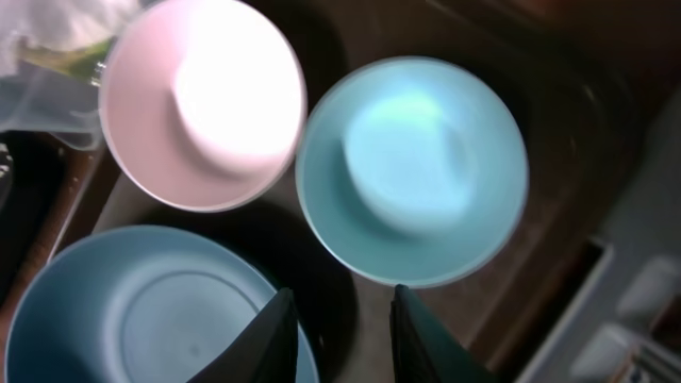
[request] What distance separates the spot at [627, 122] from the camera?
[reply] 21.4 cm
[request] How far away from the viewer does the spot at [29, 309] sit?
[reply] 21.5 cm
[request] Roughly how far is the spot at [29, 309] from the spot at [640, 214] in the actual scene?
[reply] 36.6 cm
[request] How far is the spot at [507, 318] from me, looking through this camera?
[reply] 22.4 cm
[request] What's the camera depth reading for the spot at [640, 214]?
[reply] 18.8 cm
